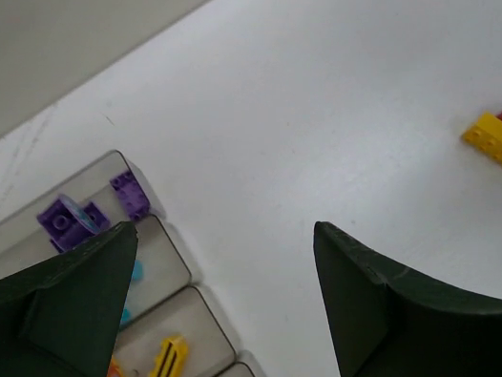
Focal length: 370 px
[request] What's the straight-line gap from fingertip to the yellow brick at pixel x=491, y=136?
[reply] ~35 cm
[request] Find: distance between gripper tips and the purple lego at pixel x=133, y=198.
[reply] ~28 cm
